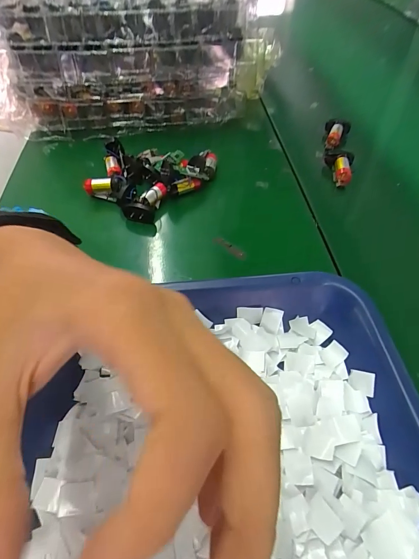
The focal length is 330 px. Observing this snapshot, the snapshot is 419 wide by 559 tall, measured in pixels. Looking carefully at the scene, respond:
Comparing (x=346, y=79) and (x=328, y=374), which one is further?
(x=346, y=79)

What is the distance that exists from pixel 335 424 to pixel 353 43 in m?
1.180

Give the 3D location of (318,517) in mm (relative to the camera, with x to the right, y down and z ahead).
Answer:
(57, 124, 172)

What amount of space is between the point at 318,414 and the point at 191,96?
40.0 cm

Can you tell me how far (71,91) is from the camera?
40.8 cm

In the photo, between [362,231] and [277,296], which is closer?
[277,296]

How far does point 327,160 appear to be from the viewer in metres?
0.405

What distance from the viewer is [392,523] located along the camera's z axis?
174mm

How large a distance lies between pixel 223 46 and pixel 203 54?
0.025m

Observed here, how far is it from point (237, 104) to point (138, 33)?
15.1 cm

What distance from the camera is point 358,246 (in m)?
0.975

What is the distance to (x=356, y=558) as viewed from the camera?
167 millimetres

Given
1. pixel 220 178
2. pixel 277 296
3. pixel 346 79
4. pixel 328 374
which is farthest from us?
pixel 346 79

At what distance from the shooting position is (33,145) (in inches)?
17.72

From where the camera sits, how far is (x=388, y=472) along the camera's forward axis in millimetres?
192

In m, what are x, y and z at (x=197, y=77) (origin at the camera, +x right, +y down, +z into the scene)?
(-0.015, -0.249, 0.409)

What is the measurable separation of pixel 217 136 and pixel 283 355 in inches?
14.02

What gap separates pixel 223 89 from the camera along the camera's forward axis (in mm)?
413

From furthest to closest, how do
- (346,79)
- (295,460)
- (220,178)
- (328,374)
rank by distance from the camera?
1. (346,79)
2. (220,178)
3. (328,374)
4. (295,460)

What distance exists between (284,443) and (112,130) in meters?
0.418

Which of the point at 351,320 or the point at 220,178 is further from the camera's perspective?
the point at 220,178

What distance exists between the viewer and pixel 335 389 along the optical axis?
0.728ft

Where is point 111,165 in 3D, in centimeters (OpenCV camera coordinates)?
(-11.5, -13.3, 38.7)
